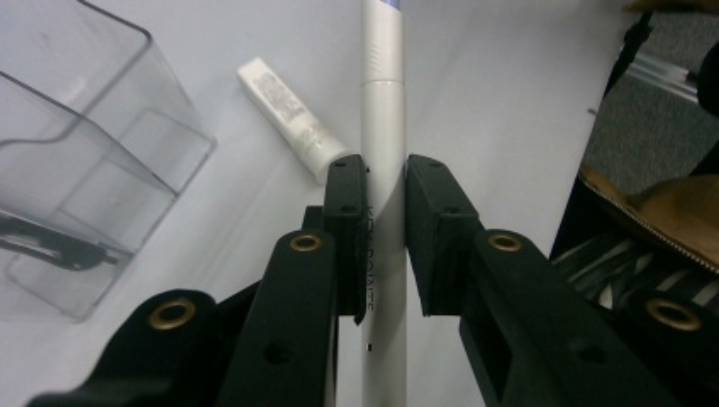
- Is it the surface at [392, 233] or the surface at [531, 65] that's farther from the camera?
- The surface at [531, 65].
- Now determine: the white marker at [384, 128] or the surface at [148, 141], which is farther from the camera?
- The surface at [148, 141].
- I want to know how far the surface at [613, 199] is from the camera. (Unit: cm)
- Approximately 29.6 centimeters.
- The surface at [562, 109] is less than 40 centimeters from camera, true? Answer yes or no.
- Yes.
